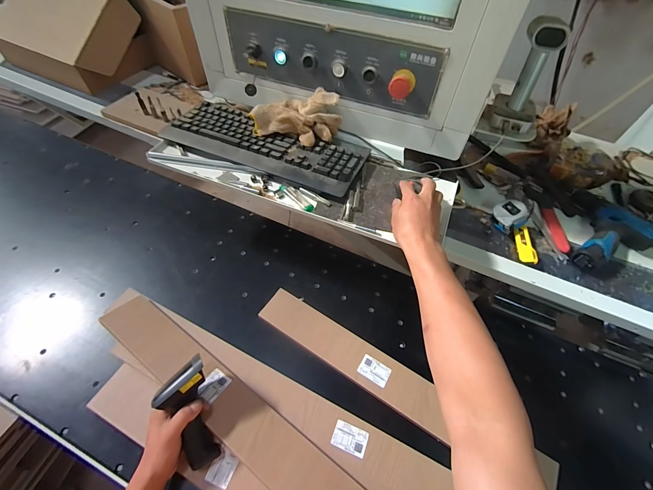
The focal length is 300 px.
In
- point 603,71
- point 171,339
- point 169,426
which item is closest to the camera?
point 169,426

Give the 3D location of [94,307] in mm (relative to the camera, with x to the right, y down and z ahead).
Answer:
(-524, 141, 679)

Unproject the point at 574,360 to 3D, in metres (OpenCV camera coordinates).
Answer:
(0.543, 0.252, 0.637)

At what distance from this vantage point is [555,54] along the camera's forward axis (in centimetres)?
180.2

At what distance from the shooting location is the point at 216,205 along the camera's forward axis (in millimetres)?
870

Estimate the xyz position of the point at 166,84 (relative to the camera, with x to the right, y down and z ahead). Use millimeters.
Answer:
(-498, -503, 941)

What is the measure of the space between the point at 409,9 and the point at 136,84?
86.6 centimetres

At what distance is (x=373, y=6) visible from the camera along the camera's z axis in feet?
1.66

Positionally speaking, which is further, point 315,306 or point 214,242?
point 214,242

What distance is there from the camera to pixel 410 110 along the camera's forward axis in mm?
598

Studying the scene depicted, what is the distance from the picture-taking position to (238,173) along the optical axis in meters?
0.63

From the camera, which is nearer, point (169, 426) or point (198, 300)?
point (169, 426)

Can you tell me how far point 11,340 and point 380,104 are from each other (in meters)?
0.92

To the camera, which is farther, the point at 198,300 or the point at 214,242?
the point at 214,242

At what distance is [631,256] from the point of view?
2.135 ft

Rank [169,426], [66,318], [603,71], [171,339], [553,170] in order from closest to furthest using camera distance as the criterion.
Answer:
[169,426]
[171,339]
[66,318]
[553,170]
[603,71]

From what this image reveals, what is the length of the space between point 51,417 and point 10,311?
28.6 cm

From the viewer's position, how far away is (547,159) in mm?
772

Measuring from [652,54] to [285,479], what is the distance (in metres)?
2.68

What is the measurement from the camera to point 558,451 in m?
0.55

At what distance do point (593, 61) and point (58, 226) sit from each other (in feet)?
9.22

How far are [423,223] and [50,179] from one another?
3.518ft

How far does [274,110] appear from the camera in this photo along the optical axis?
2.124 feet
